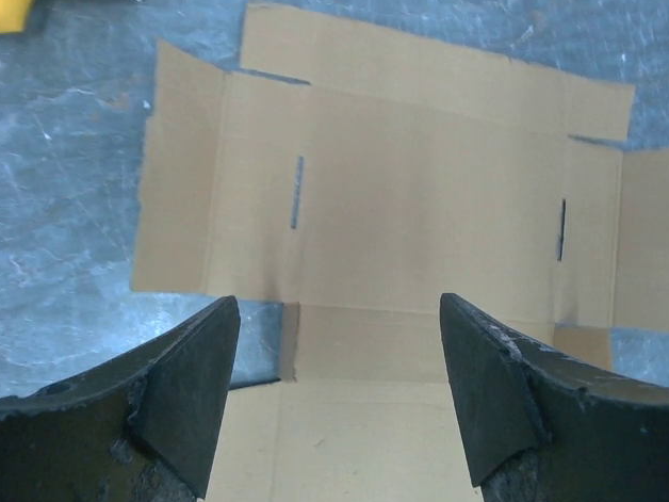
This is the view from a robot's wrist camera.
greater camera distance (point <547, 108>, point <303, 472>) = point <547, 108>
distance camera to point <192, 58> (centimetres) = 32.5
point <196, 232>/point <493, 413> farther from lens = point <196, 232>
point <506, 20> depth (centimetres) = 38.7
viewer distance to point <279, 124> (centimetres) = 33.8
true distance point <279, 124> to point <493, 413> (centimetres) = 29.2
